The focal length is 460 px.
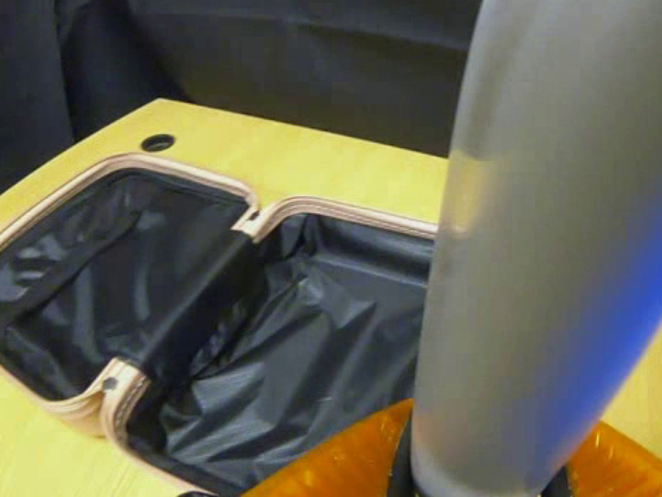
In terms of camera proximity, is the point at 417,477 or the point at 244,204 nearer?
the point at 417,477

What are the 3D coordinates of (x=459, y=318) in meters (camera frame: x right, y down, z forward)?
(0.020, 0.013, 0.069)

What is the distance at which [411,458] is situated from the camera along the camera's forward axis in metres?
0.105

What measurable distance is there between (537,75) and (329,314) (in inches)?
13.42

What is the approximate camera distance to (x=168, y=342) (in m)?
0.298

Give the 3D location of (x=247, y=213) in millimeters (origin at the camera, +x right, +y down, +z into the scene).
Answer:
(-76, -33, 397)

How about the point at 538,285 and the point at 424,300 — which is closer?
the point at 538,285

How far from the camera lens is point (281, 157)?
0.597 meters

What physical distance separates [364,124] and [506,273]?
1.935ft

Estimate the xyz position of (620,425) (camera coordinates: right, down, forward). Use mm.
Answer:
(212, 169, 275)

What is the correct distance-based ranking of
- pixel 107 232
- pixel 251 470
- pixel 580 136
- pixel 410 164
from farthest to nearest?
pixel 410 164
pixel 107 232
pixel 251 470
pixel 580 136

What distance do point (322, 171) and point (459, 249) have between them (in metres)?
0.521

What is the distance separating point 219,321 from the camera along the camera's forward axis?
1.112ft

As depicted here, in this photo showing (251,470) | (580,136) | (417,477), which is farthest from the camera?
(251,470)

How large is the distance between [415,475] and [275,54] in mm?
623

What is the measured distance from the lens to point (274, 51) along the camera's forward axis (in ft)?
1.926

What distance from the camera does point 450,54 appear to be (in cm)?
48.6

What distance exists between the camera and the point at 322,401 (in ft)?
1.007

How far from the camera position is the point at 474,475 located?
0.276ft

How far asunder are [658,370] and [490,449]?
35.1 cm

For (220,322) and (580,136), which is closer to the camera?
(580,136)

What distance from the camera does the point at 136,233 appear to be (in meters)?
0.403

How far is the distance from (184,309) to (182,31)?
0.548m
